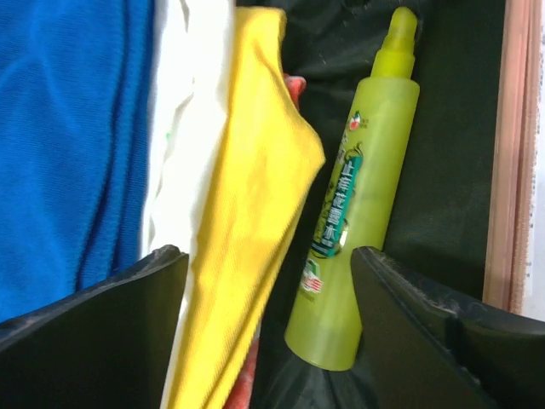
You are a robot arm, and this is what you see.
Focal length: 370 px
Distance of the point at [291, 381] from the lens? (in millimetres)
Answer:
250 millimeters
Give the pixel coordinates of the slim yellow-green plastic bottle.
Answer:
[350, 214]
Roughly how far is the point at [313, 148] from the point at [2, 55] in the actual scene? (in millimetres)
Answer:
175 millimeters
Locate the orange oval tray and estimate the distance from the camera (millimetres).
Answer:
not in frame
